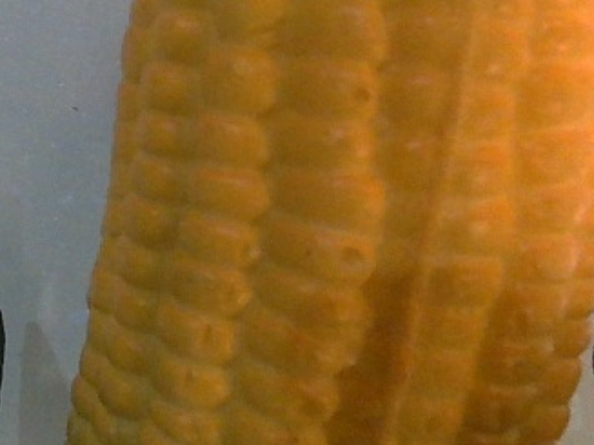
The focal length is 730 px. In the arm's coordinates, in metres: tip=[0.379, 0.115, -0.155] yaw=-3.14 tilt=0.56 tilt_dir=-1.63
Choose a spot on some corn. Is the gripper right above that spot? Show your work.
Corn: at (384, 198)
Spot straight below the gripper: (295, 332)
Error right in the picture ≈ 0.002 m
Error up in the picture ≈ 0.019 m
Picture right, in the arm's axes = (cos(yaw), sin(yaw)) = (cos(-3.14), sin(-3.14)) = (-1.000, -0.002)
Picture up, in the arm's axes = (-sin(yaw), cos(yaw)) = (0.002, -1.000)
Move = error right × picture right + error up × picture up = 0.002 × (-1.000, -0.002) + 0.019 × (0.002, -1.000) = (-0.002, -0.019) m
Target = tip + move = (0.379, 0.115) + (-0.002, -0.019) = (0.377, 0.096) m
Length of the move = √((-0.002)² + (-0.019)²) = 0.019 m
Lined up (within 0.02 m)? 0.019 < 0.02, so yes
